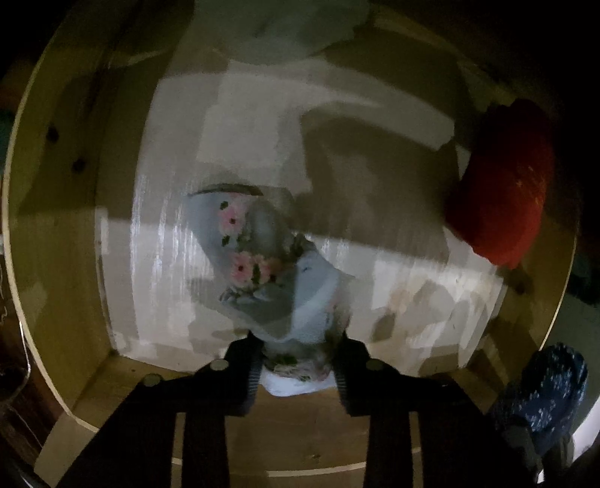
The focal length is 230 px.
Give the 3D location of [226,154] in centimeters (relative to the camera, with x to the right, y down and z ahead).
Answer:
(-3.4, -5.1, 10.3)

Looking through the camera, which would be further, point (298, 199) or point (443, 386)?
point (298, 199)

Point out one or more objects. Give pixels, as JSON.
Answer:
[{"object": "drawer", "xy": [56, 262]}]

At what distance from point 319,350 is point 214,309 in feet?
0.218

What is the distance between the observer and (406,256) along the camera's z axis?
13.0cm

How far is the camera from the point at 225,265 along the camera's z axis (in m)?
0.093

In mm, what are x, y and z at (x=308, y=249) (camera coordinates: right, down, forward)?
(5, -4, 94)

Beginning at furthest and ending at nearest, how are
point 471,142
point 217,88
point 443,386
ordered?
point 471,142 → point 217,88 → point 443,386

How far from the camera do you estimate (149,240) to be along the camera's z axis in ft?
0.356

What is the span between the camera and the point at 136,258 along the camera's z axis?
4.33 inches

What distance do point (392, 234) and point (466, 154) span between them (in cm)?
8.7

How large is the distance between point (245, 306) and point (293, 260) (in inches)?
1.07

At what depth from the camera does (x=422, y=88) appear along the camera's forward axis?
0.329 feet

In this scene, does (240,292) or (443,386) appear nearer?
(443,386)

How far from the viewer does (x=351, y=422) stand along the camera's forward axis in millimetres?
117

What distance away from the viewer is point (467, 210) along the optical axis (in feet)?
0.354

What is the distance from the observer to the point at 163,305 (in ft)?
0.392

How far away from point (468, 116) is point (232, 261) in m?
0.185
